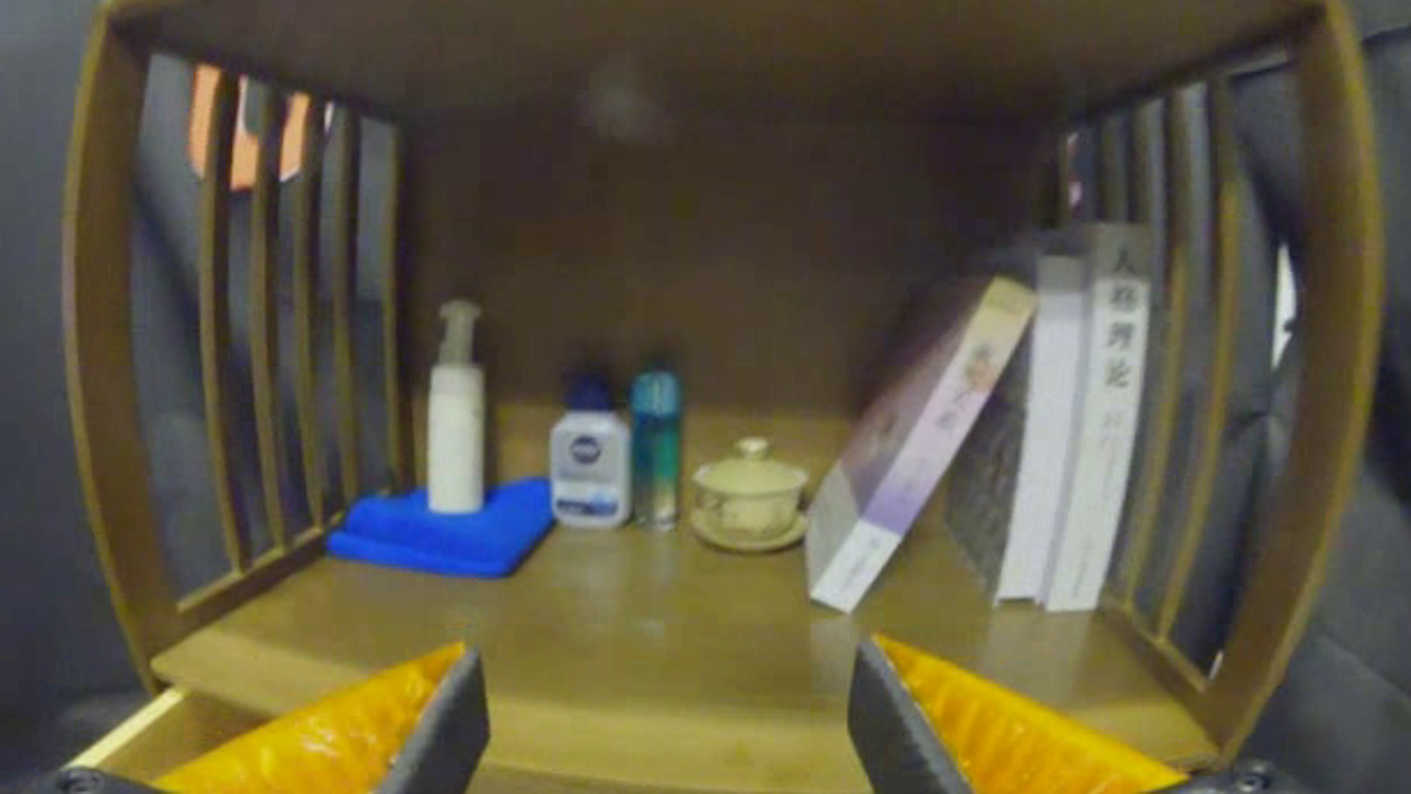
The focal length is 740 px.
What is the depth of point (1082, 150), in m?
0.47
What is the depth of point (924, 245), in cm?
54.1
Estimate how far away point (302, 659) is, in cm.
32.5
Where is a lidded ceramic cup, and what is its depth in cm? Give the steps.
Location: (749, 489)
Edges: (689, 495), (802, 495)
Span in pixels = 802 - 689 = 113 px
Physical span ≈ 8.0 cm
Distance = focal length * physical span / span in pixels = 740 * 8.0 / 113 = 52.4 cm
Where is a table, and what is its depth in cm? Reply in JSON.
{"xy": [664, 670], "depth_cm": 35.1}
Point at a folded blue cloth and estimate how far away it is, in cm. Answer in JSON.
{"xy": [445, 532], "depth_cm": 48.0}
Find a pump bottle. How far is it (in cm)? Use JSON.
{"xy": [454, 413], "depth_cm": 55.4}
